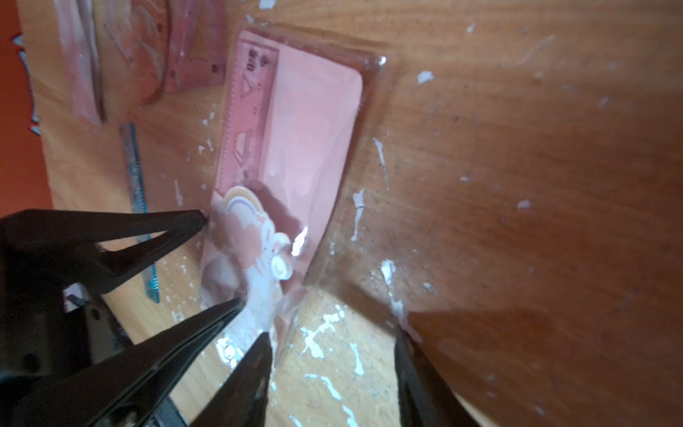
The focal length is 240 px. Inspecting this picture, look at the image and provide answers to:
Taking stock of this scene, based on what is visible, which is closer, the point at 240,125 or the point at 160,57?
the point at 240,125

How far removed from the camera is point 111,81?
0.218m

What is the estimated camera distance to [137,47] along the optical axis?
0.181 meters

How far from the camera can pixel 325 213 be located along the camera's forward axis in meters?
0.109

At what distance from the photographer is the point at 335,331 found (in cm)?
11.7

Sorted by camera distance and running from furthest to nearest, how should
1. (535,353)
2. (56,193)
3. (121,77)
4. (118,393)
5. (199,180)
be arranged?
(56,193) > (121,77) > (199,180) > (118,393) > (535,353)

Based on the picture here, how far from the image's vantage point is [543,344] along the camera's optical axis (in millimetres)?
72

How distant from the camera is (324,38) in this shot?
0.314 ft

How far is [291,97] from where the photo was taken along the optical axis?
0.109 m

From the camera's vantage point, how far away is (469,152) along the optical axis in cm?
7.5

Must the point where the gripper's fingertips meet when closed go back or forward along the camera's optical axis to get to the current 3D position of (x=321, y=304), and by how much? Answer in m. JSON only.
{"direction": "forward", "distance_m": 0.024}

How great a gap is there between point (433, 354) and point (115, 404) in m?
0.126

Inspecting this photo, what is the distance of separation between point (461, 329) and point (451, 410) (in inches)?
1.16

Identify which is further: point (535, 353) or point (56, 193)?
point (56, 193)

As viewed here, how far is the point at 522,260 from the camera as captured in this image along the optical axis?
0.072m

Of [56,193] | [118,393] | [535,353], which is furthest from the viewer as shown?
[56,193]

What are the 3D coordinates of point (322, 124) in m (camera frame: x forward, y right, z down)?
(0.102, -0.005, -0.033)

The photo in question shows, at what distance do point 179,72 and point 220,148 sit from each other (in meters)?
0.059

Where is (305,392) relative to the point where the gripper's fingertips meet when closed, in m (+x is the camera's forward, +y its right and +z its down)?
(0.042, -0.017, 0.048)

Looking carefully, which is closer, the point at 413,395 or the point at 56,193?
the point at 413,395

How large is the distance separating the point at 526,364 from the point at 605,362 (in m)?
0.018

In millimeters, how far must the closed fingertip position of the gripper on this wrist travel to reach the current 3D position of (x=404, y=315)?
30

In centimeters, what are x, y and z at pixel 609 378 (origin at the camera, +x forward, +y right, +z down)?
(6.5, 7.5, 4.3)

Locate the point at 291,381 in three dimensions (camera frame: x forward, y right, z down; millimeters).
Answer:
(142, -25, 96)

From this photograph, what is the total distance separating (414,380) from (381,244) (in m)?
0.043

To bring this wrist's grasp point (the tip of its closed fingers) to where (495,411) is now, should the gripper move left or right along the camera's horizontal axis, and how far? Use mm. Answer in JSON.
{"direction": "right", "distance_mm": 55}
